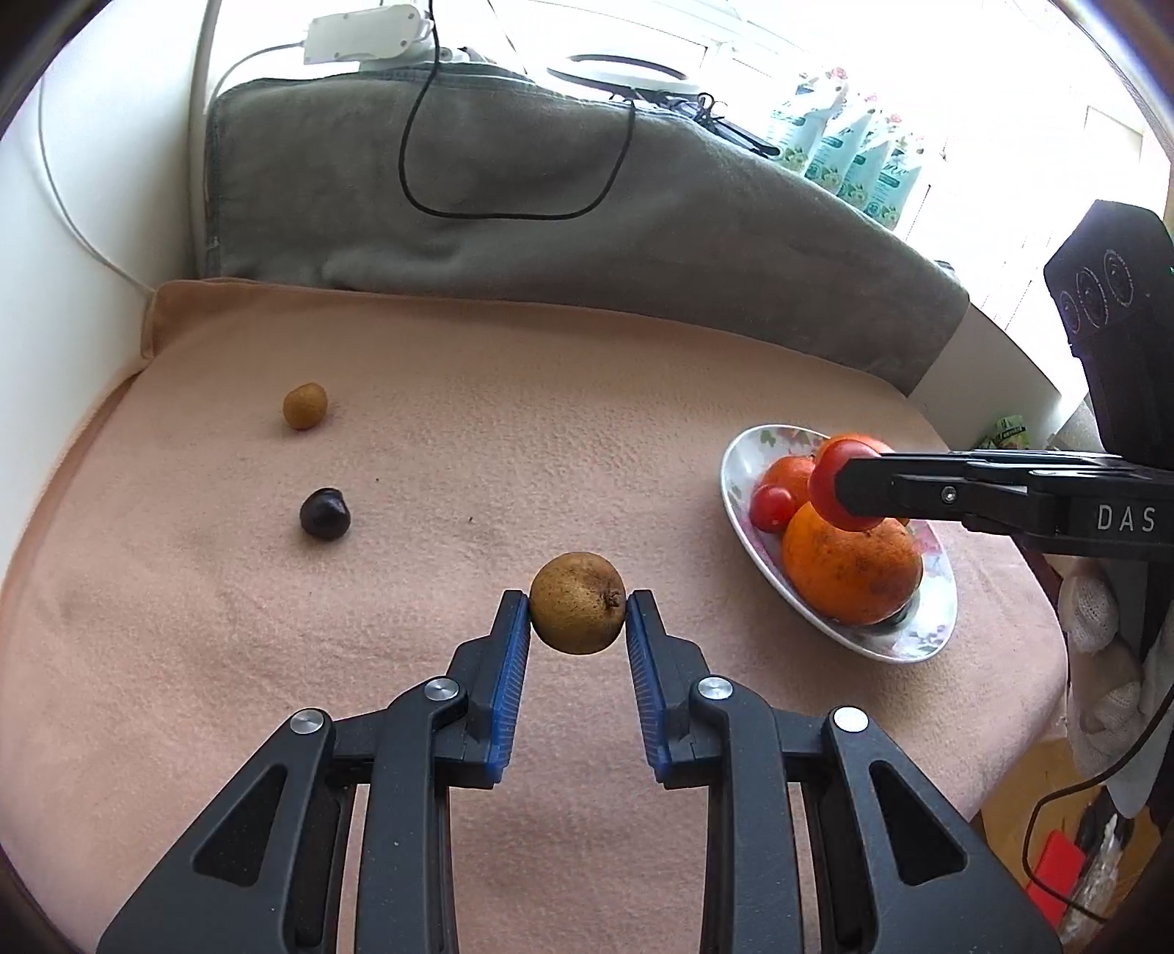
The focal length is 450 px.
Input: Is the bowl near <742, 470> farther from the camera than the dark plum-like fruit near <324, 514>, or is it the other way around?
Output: bowl
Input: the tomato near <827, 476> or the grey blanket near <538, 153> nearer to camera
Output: tomato
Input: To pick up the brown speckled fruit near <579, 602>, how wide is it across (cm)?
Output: 2.4
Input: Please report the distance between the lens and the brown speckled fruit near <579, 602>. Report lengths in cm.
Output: 10.9
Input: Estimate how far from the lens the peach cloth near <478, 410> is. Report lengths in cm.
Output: 26.3
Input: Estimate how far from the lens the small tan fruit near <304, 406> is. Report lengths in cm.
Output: 21.1
